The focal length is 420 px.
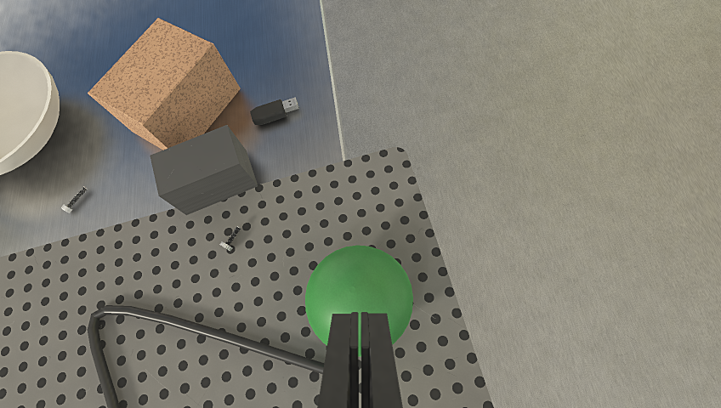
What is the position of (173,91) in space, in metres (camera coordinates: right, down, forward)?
(-0.138, -0.083, 0.311)

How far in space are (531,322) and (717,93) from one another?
2.828ft

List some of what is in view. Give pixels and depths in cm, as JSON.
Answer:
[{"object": "ball", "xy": [359, 290], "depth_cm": 22.9}, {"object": "plug", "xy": [273, 110], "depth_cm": 35.0}, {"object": "box", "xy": [167, 86], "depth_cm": 31.1}, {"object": "bolt", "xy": [230, 239], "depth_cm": 31.5}, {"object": "block", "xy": [203, 171], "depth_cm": 30.0}]

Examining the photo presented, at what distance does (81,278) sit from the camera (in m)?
0.323

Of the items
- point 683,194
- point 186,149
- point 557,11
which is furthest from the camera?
point 557,11

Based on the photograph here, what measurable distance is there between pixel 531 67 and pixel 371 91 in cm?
49.6

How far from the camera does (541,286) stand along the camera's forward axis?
1.052 metres

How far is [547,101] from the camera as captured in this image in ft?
4.076

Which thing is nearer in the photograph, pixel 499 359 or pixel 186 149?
pixel 186 149

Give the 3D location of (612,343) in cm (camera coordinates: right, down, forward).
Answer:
(59.3, 32.9, 98.7)

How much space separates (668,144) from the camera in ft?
3.778

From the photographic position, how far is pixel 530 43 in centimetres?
132.5

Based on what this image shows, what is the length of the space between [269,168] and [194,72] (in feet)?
0.299

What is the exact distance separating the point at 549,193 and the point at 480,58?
0.489 metres

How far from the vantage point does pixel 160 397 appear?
28.4cm

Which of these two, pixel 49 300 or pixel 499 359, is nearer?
pixel 49 300

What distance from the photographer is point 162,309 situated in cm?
30.7

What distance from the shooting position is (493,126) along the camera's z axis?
48.52 inches
